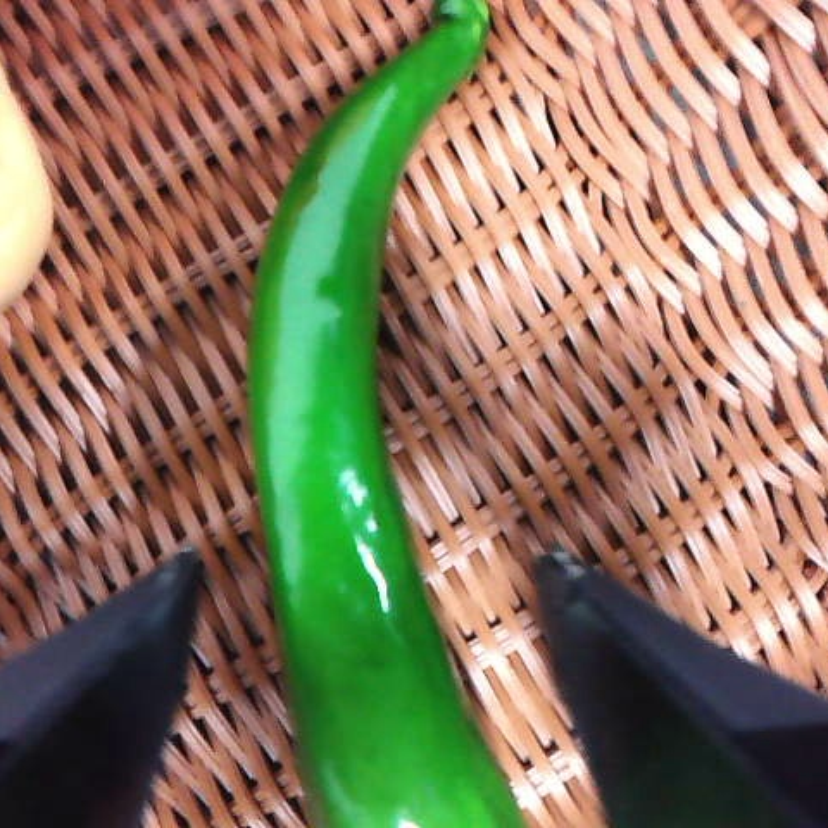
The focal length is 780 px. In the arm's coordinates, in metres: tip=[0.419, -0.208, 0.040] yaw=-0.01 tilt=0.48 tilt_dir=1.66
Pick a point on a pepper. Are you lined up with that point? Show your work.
Pepper: pixel (332, 501)
Spot straight below the gripper: (369, 573)
Error right in the image ≈ -0.005 m
Error up in the image ≈ 0.012 m
Image right, in the arm's axes = (cos(yaw), sin(yaw)) = (cos(-0.01), sin(-0.01)) = (1.000, -0.010)
Image up, in the arm's axes = (-sin(yaw), cos(yaw)) = (0.010, 1.000)
Move = error right × image right + error up × image up = -0.005 × (1.000, -0.010) + 0.012 × (0.010, 1.000) = (-0.005, 0.012) m
Goal = tip + move = (0.419, -0.208) + (-0.005, 0.012) = (0.414, -0.196) m
Length of the move = √((-0.005)² + 0.012²) = 0.013 m
Lined up (within 0.02 m)? 0.013 < 0.02, so yes
